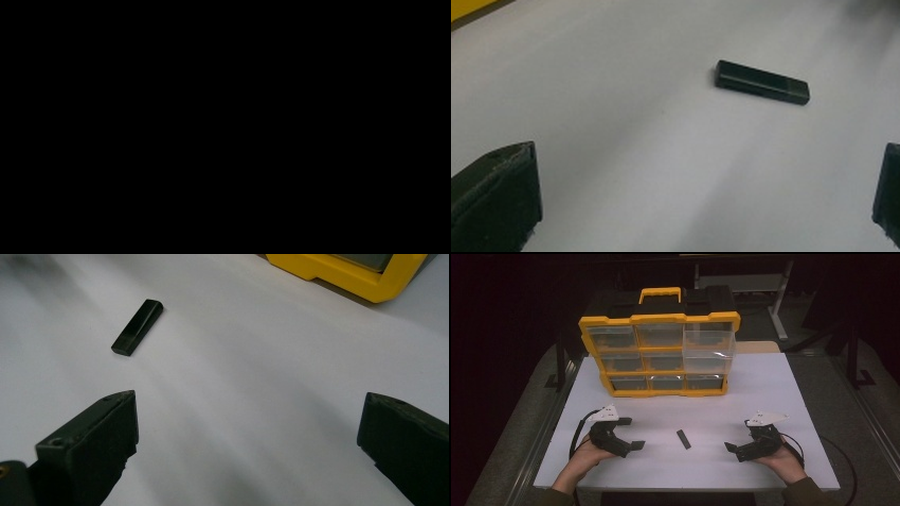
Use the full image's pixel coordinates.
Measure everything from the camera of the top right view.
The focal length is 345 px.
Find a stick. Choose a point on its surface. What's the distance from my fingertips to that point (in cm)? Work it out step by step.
Where the fingertips would meet: at (707, 151), depth ≈ 11.2 cm
Stick: at (762, 83), depth ≈ 21.2 cm
Ahead = object depth - fingertip depth = 21.2 - 11.2 = 10.0 cm
Right of the fingertips ≈ 4.4 cm
Down from the fingertips ≈ -3.6 cm
Straight-line distance = √(ahead² + right² + down²) = √(10.0² + 4.4² + (-3.6)²) = 11.5 cm
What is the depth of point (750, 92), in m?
0.215
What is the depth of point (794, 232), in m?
0.165
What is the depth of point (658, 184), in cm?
16.7
